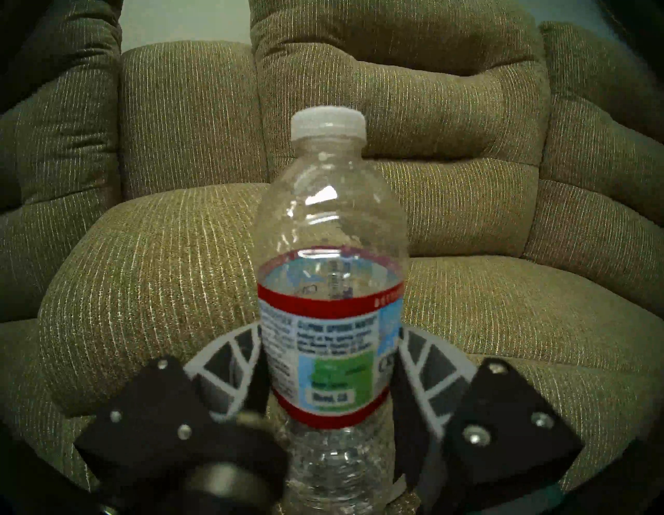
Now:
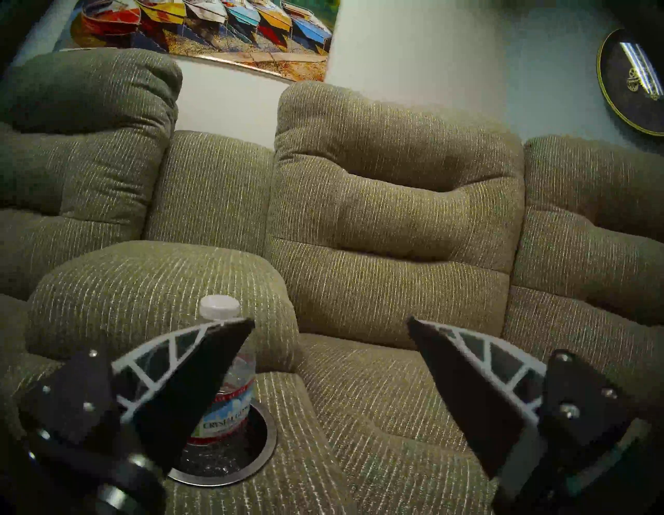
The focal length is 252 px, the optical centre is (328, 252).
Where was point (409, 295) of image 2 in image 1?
[447, 201]
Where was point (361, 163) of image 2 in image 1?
[372, 48]
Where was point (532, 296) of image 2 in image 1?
[562, 190]
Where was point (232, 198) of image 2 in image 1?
[217, 117]
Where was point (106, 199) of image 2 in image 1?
[69, 163]
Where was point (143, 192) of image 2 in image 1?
[109, 139]
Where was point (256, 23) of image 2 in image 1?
out of view
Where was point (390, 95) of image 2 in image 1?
out of view
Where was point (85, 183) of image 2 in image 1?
[40, 154]
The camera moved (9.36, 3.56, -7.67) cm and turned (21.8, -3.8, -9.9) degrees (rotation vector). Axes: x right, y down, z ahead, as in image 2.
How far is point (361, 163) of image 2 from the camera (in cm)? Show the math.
Match in image 1: (372, 48)
Lens distortion: too large to triangulate
Depth by eye ≈ 65.0 cm
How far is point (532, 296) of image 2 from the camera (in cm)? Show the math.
Match in image 1: (562, 190)
Lens distortion: too large to triangulate
Depth by eye ≈ 53.5 cm
